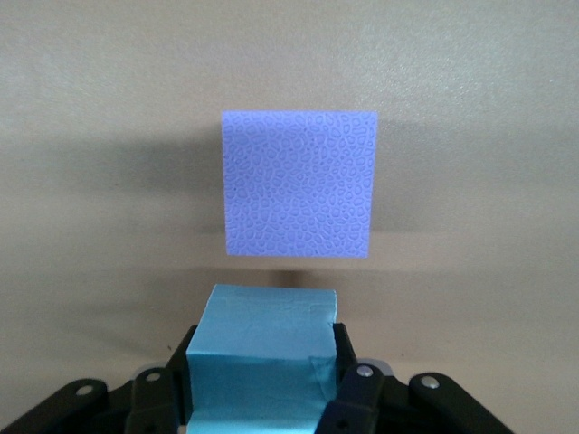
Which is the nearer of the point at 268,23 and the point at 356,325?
the point at 268,23

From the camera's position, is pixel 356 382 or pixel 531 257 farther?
pixel 531 257

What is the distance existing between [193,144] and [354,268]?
119 mm

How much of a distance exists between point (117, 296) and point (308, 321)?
0.454ft

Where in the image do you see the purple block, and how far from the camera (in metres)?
(298, 184), 0.139 metres

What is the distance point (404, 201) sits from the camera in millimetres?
200

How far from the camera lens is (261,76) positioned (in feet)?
0.61

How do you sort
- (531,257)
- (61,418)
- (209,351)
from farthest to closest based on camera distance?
(531,257), (209,351), (61,418)

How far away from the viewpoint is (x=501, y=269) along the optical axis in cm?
20.9

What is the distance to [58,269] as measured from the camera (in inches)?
8.66

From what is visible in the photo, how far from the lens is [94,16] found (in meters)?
0.18

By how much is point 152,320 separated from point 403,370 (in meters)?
0.17

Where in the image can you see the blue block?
[266, 347]

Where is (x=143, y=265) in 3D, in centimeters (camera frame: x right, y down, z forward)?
(-9.2, 2.9, 21.7)

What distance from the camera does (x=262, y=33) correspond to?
17.9cm

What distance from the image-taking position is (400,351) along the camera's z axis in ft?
0.74

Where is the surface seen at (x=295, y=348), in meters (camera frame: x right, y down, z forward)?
(0.001, 0.051, 0.136)

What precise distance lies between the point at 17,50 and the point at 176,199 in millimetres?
114

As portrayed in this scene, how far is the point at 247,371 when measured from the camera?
132mm
